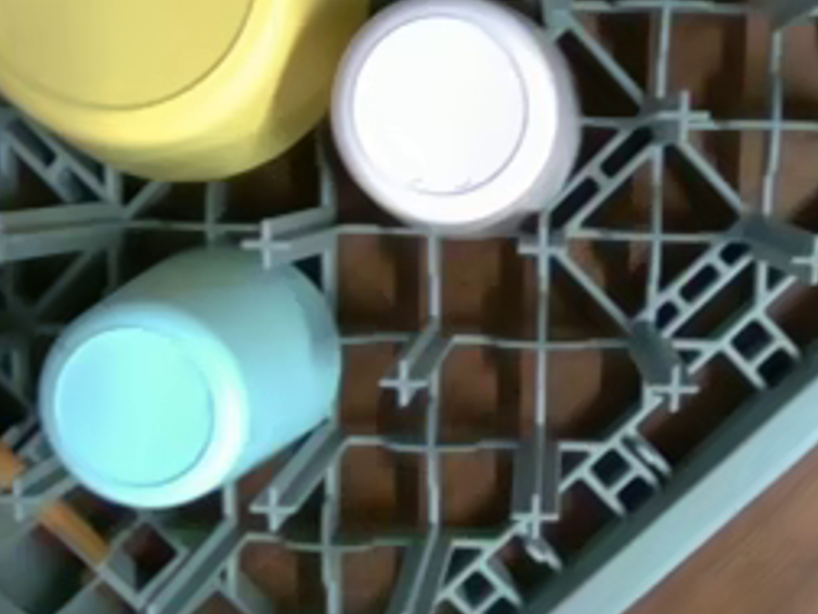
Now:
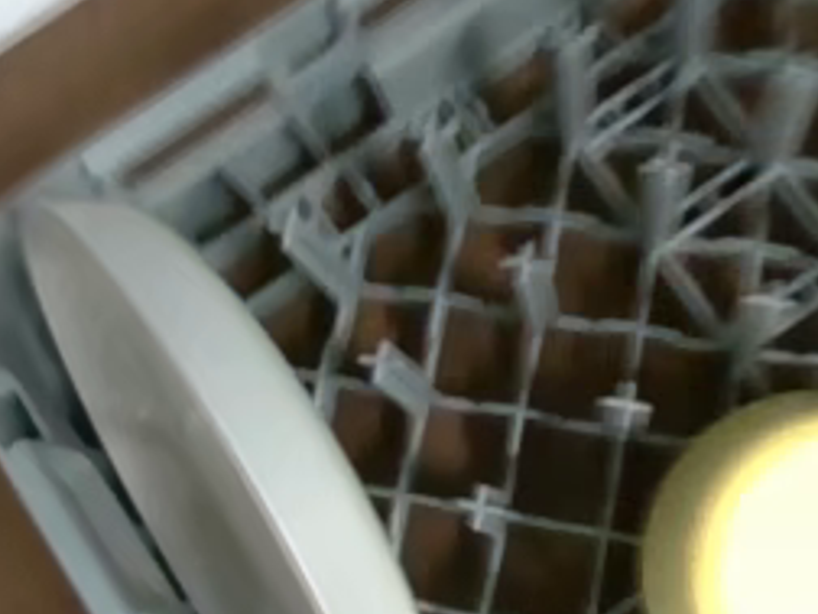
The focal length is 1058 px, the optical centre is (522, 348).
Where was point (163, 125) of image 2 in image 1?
out of view
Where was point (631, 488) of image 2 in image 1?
out of view
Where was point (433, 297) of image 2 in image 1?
out of view
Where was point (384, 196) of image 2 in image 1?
out of view
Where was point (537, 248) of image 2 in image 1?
out of view
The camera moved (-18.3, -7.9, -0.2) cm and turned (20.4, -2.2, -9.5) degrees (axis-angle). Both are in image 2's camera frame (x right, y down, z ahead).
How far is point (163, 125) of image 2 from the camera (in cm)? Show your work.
In image 1: out of view, so can't triangulate
Estimated depth ≈ 34.2 cm
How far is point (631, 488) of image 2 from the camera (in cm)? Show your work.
In image 1: out of view, so can't triangulate
Estimated depth ≈ 38.7 cm
